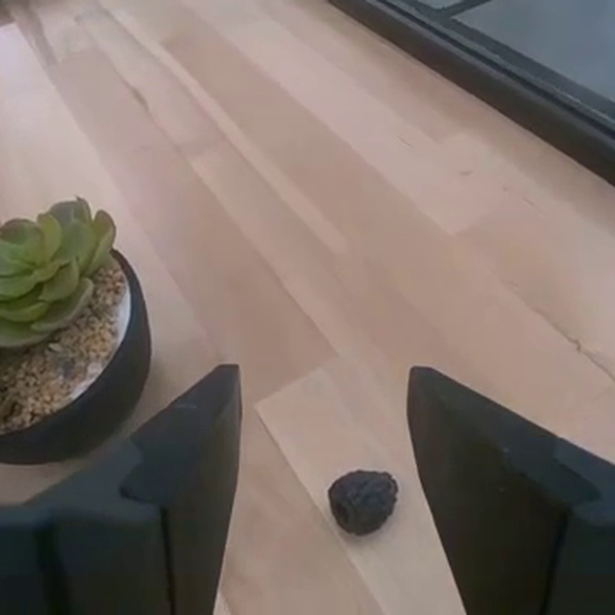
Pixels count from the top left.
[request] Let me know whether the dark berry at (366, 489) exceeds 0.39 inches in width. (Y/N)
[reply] Y
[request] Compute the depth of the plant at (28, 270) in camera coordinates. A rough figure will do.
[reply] 8 inches
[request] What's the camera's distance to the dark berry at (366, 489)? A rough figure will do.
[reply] 8 inches
